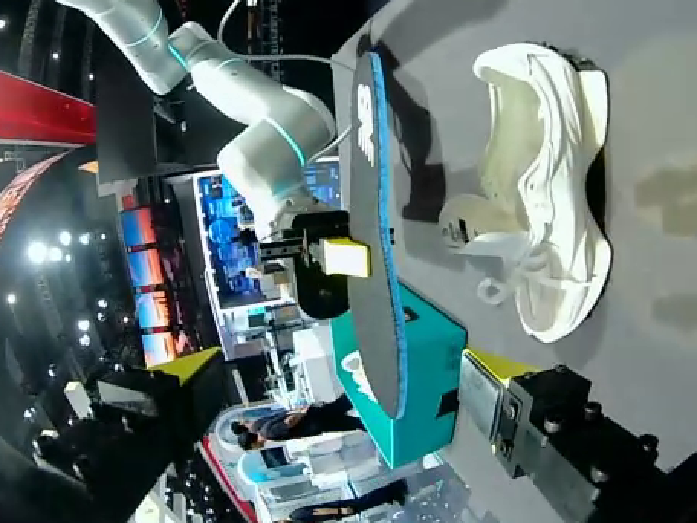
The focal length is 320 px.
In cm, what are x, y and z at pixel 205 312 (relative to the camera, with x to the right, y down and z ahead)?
(-293.0, 108.7, 616.1)

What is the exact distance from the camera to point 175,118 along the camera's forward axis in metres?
2.122

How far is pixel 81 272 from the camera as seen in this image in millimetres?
4663

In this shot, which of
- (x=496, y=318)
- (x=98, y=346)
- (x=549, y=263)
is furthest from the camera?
(x=98, y=346)

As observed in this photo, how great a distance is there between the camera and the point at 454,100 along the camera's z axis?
41.5 cm

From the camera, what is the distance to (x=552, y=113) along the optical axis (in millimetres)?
191

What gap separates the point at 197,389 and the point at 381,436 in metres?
0.647

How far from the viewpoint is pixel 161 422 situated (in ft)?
0.214

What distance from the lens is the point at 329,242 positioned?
0.790ft

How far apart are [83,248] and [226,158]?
256.49 inches

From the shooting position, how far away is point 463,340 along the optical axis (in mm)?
505

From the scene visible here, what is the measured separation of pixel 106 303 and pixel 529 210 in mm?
7134

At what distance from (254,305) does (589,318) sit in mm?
6336

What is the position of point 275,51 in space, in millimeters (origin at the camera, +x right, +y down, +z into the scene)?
(-548, -1538, 1982)

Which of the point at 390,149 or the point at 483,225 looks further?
the point at 390,149

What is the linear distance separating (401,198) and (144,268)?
6.459m

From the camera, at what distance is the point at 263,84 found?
0.448 metres

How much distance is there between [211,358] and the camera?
0.335ft

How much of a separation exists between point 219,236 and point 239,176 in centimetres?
594.5

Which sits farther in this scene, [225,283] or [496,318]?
[225,283]

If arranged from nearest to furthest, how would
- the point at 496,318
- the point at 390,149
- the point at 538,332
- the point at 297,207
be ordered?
the point at 538,332
the point at 297,207
the point at 496,318
the point at 390,149

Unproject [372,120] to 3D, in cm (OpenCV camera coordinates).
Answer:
(1.4, -8.5, 18.2)

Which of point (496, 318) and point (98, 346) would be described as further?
point (98, 346)
